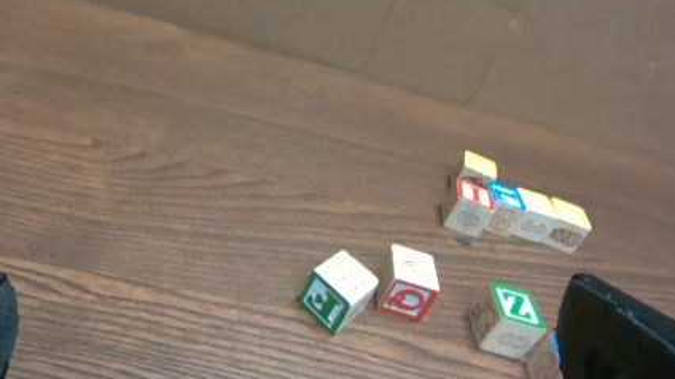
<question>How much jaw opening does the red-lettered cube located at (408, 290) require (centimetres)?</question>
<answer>3.4</answer>
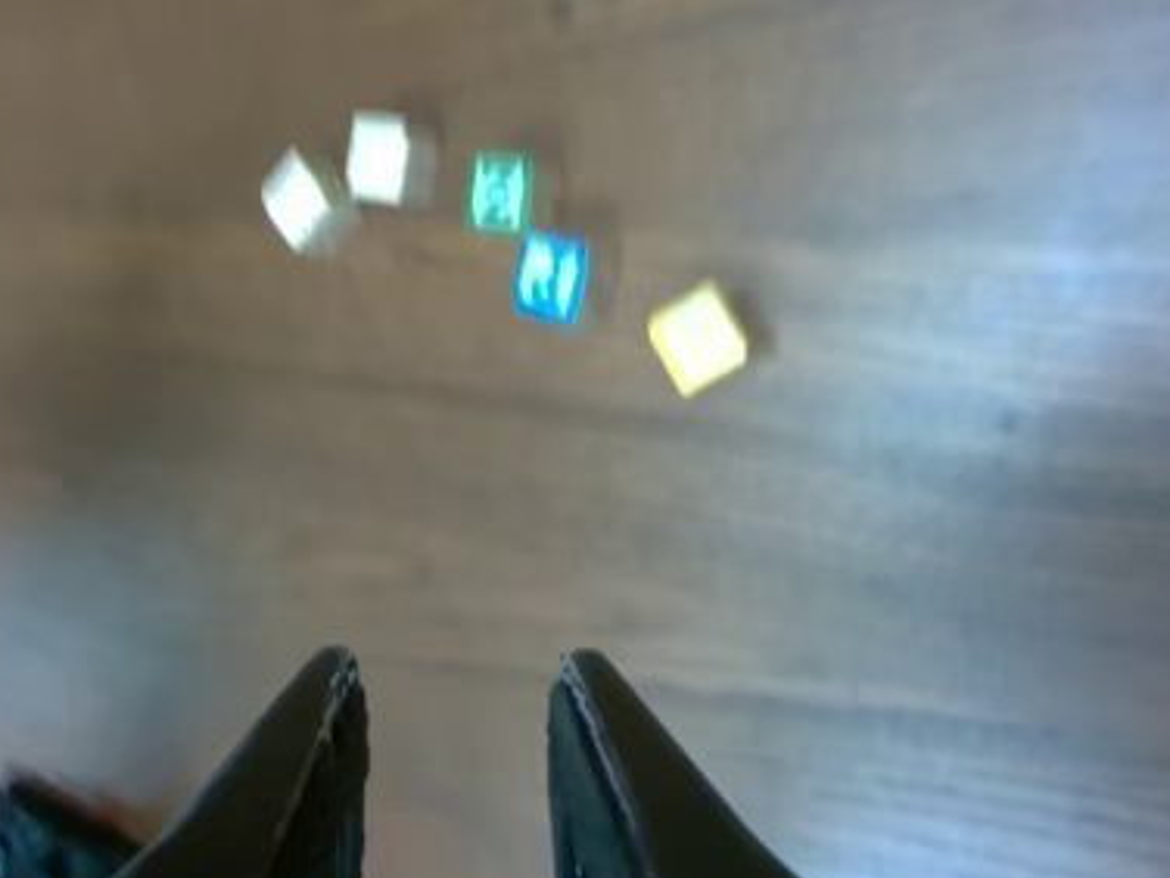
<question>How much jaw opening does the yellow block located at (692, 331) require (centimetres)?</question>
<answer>3.2</answer>
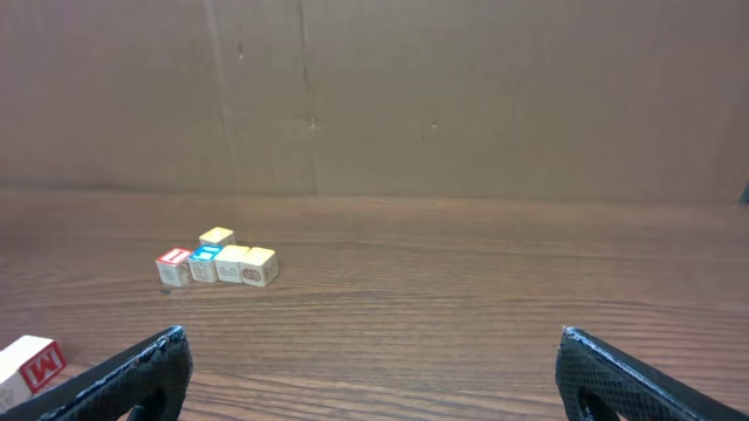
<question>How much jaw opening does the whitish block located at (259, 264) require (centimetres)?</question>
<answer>3.9</answer>
